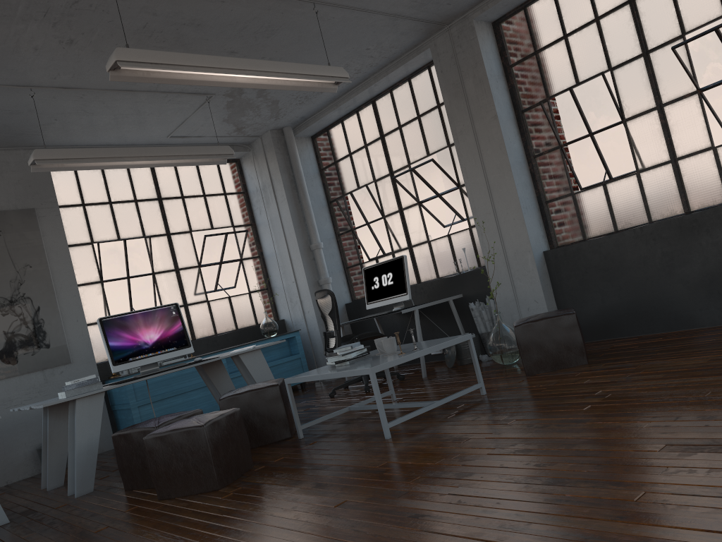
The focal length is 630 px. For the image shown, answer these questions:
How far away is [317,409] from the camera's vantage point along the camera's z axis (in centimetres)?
573

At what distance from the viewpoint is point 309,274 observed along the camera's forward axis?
7.91 m

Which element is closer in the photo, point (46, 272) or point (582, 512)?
point (582, 512)

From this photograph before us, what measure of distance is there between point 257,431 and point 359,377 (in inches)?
75.9

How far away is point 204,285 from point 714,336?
567 centimetres

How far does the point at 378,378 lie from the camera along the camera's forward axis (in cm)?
686

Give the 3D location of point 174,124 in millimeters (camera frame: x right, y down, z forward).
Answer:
(-2058, -1807, 6898)

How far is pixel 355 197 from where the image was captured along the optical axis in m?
7.75

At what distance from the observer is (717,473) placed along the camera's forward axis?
2.08 metres

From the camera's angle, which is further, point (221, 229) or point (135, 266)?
point (221, 229)

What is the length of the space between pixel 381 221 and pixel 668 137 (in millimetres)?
3484

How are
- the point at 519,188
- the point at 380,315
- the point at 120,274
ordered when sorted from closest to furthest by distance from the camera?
the point at 519,188, the point at 380,315, the point at 120,274

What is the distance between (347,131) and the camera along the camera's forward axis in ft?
25.7

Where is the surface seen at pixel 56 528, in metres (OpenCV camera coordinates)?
(-1.78, 1.40, 3.65)

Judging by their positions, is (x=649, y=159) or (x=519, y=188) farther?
(x=519, y=188)

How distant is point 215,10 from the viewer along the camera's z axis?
4730 millimetres

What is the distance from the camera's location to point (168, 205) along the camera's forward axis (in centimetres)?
778

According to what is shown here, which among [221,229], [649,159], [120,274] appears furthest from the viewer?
[221,229]

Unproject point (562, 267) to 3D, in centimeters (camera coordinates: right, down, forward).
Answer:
(186, -19, 579)

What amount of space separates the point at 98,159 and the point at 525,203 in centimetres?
385

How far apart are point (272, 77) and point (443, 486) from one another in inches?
128

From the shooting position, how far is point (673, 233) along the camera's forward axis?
197 inches

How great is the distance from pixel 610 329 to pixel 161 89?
468cm
